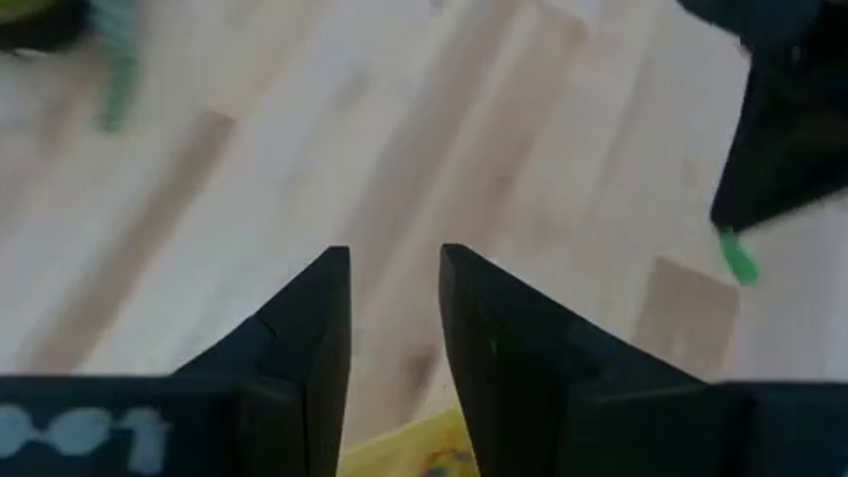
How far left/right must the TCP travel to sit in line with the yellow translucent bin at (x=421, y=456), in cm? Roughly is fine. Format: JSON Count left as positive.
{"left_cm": -3}
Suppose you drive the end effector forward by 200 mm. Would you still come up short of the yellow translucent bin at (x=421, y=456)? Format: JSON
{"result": false}
